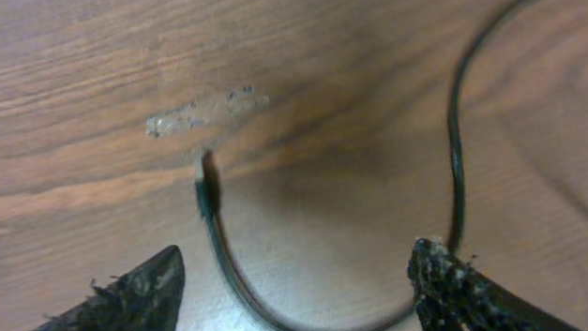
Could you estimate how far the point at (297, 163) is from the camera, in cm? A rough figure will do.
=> Approx. 19 centimeters
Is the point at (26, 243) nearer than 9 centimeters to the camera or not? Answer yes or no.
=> No
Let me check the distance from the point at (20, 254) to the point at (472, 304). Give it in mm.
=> Approx. 248 millimeters
